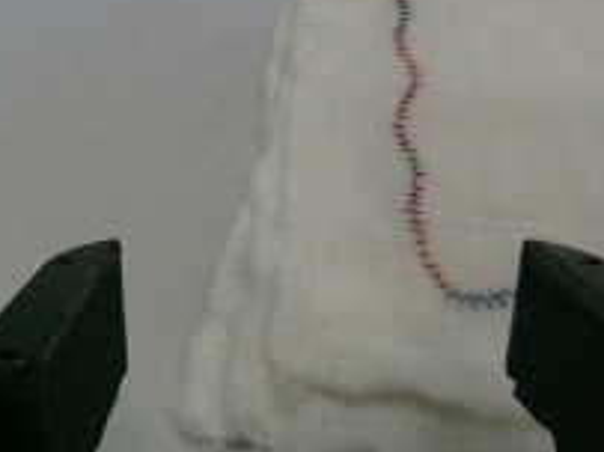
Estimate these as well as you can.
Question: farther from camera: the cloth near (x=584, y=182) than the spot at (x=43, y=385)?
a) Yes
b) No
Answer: a) Yes

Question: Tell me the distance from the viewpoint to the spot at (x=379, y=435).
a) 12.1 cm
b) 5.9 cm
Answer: a) 12.1 cm

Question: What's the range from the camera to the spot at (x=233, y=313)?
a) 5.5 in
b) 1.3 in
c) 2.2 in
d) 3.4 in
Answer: a) 5.5 in

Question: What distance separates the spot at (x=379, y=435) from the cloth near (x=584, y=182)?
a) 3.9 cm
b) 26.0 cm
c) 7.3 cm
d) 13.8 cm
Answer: c) 7.3 cm

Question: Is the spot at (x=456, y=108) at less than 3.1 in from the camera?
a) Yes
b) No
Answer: b) No

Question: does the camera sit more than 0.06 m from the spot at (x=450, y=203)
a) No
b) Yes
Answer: b) Yes

